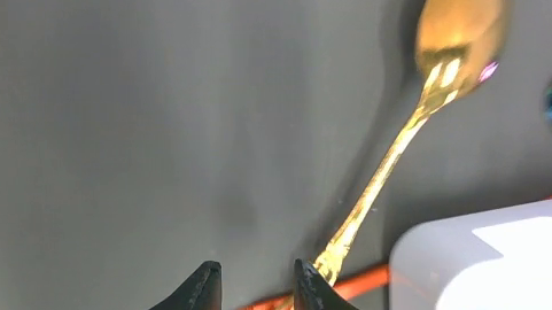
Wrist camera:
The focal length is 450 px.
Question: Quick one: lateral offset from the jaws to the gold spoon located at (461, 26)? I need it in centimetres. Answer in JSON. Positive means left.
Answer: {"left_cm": -6.7}

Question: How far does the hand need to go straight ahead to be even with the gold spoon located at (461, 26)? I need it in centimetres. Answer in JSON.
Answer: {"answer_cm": 5.9}

